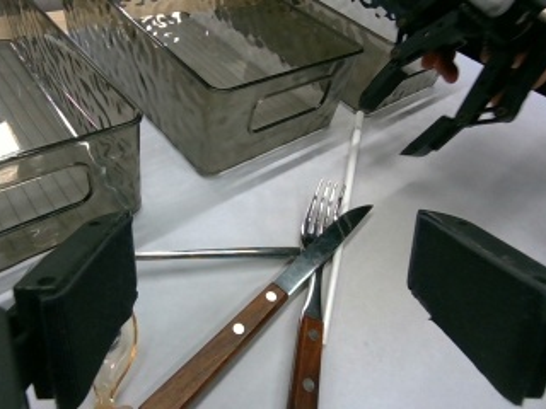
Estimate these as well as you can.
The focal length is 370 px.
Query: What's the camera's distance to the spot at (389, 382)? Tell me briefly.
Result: 20.6 cm or so.
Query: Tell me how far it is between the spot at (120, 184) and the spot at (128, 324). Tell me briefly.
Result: approx 8.0 cm
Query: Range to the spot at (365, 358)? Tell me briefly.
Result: About 21.2 cm.
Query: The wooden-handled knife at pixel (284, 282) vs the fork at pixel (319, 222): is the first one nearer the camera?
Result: yes
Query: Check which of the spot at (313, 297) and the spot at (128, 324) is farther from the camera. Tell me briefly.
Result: The spot at (313, 297), it's more distant.
